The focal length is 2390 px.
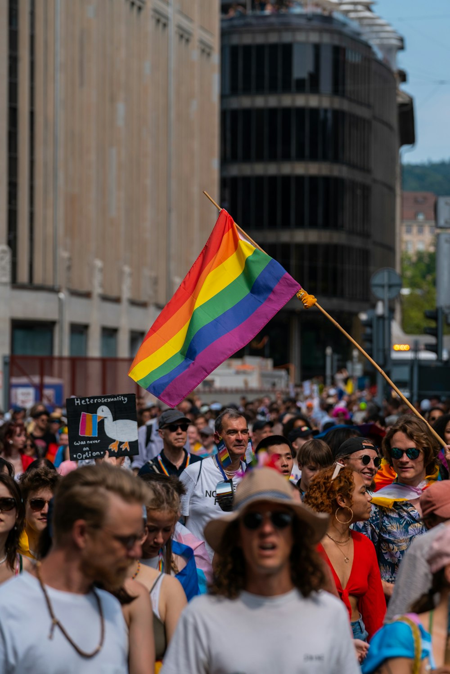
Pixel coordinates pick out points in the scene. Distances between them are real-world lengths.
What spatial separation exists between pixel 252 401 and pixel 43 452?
136 feet

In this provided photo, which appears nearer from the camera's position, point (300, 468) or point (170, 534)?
point (170, 534)

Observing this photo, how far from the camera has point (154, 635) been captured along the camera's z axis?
8672 millimetres

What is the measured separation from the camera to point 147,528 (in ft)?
32.8

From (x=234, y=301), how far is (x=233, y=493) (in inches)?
178

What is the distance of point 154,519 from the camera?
1002 cm

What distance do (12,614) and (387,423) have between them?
2152 cm

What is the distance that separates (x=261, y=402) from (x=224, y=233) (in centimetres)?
4616

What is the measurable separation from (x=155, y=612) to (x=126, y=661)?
1520 millimetres

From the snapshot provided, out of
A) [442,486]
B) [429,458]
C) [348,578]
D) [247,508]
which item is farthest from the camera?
[429,458]

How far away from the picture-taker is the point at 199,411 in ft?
153

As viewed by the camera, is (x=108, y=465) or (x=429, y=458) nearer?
(x=108, y=465)

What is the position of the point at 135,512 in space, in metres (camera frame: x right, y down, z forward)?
(-0.27, 0.53, 7.24)

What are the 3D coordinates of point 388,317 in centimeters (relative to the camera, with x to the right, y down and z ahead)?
(243, -30, 3556)

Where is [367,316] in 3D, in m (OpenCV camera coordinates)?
(2.30, -0.33, 38.56)

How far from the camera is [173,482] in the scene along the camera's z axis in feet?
37.0

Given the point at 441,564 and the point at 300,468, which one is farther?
the point at 300,468

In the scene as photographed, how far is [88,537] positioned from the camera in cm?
708

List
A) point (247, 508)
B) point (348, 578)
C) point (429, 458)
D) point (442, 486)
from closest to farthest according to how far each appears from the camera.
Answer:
point (247, 508)
point (442, 486)
point (348, 578)
point (429, 458)

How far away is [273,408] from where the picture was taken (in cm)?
4544

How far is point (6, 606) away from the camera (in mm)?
7031

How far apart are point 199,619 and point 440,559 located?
3.13ft

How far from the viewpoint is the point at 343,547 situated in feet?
38.1
